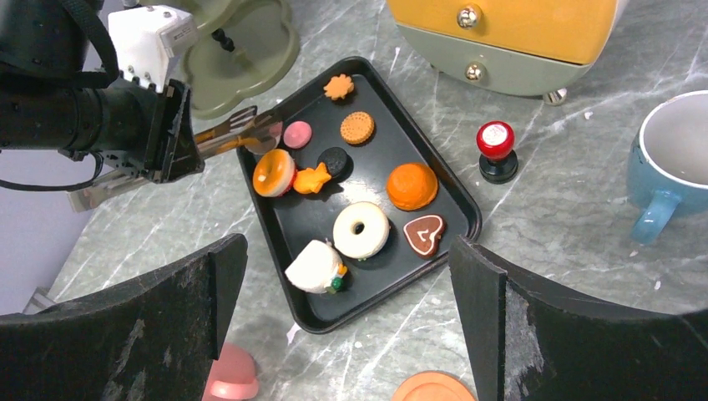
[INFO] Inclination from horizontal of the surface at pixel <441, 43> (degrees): 90 deg
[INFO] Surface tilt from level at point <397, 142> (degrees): 0 deg
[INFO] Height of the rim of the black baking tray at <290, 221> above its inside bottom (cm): 2.3 centimeters
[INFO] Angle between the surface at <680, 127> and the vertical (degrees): 17 deg
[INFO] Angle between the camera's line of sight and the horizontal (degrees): 58 deg
